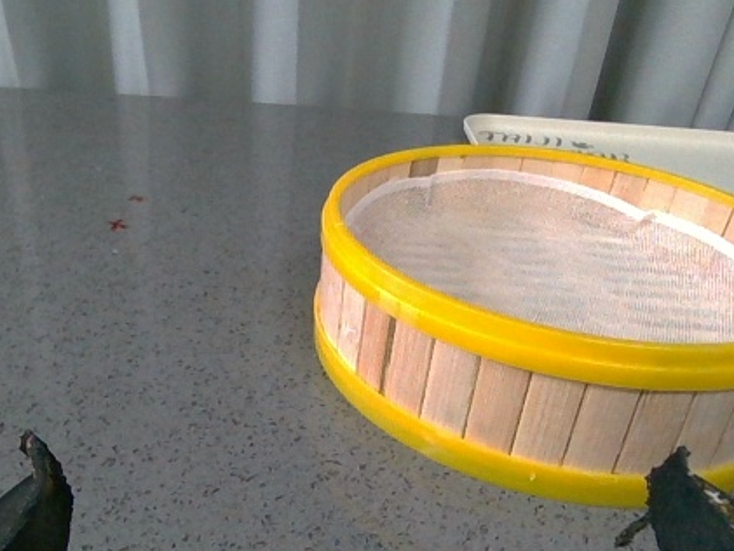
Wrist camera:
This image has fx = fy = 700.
the point at (37,487) z distance from camera (mm): 83
the point at (159,145) distance from lens (mm): 608
the point at (199,312) range from camera (mm): 348
